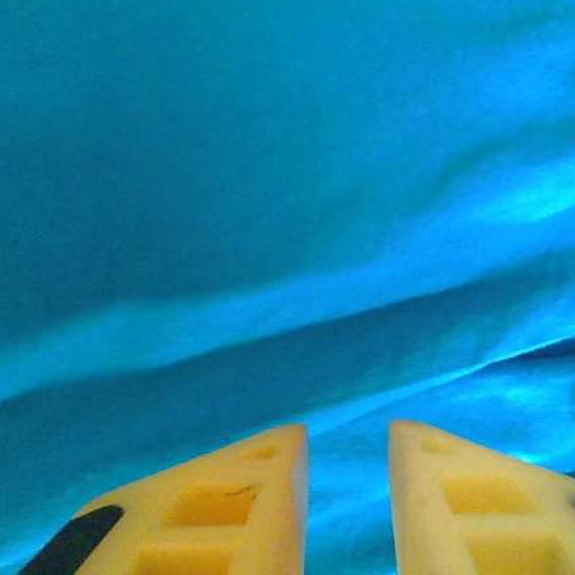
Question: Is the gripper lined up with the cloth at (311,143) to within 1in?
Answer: no

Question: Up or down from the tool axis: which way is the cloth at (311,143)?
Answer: up

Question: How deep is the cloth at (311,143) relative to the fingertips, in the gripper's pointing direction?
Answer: 0.06m

